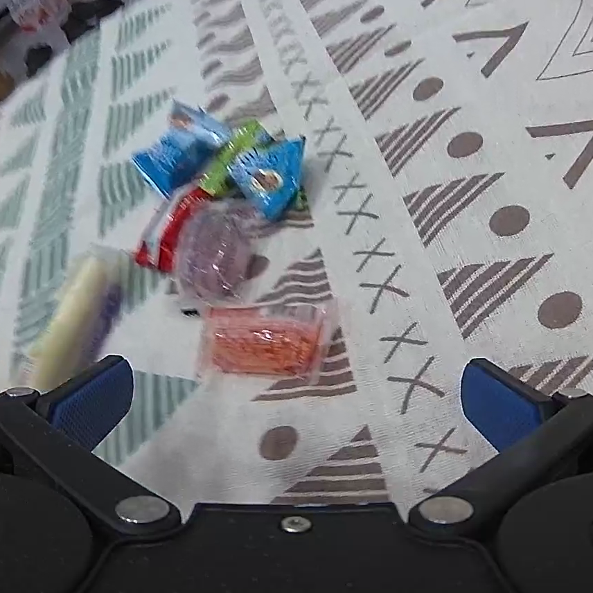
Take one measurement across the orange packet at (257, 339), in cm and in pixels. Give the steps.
Real size ≈ 5.6 cm
Opposite edges: (201, 337), (327, 342)
Size in pixels = √((327 - 201)² + (342 - 337)²) = 126 px
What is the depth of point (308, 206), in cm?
25.8
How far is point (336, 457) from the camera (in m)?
0.181
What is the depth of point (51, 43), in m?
1.965
